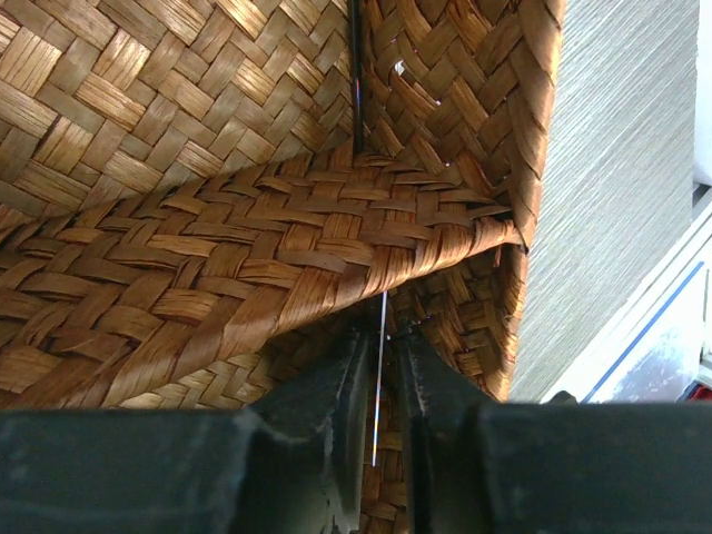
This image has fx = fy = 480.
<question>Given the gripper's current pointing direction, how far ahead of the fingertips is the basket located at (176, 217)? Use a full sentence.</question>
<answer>Along the tool axis, the basket located at (176, 217) sits beyond the tool tip by 0.005 m.</answer>
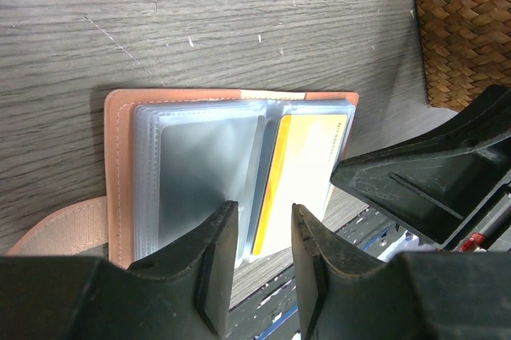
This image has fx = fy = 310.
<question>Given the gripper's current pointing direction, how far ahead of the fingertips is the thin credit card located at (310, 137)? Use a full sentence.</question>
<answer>Along the tool axis, the thin credit card located at (310, 137) sits beyond the tool tip by 0.042 m.</answer>
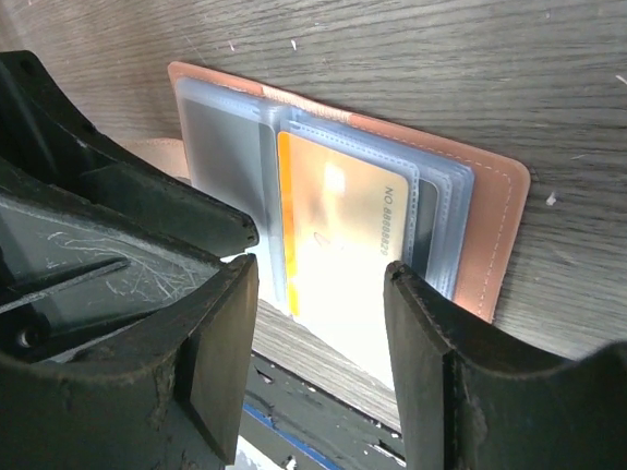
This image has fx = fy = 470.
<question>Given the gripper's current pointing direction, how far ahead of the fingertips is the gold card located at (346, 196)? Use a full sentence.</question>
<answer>Along the tool axis, the gold card located at (346, 196) sits beyond the tool tip by 0.025 m.</answer>
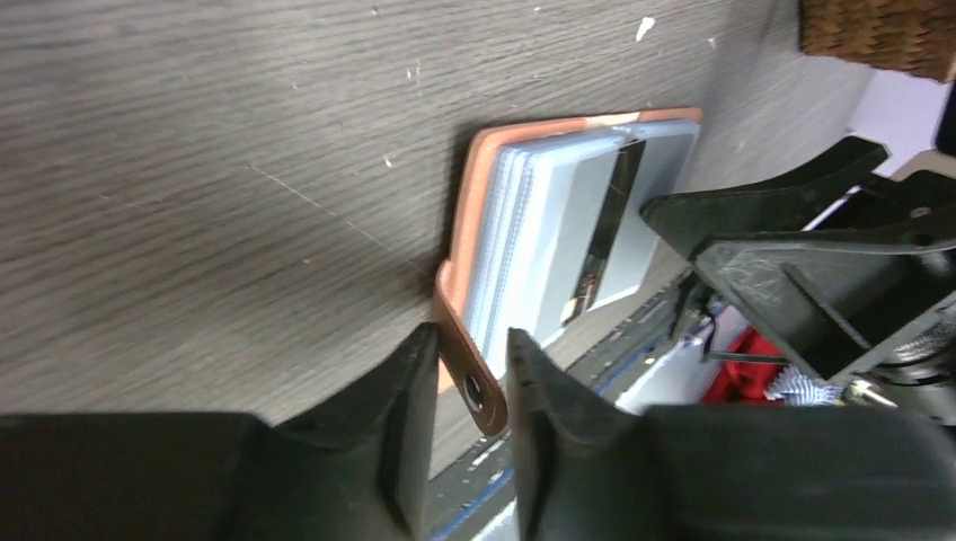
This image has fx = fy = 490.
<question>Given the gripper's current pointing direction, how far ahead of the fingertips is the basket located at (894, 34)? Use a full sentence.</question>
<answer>Along the tool axis, the basket located at (894, 34) sits beyond the tool tip by 0.174 m.</answer>
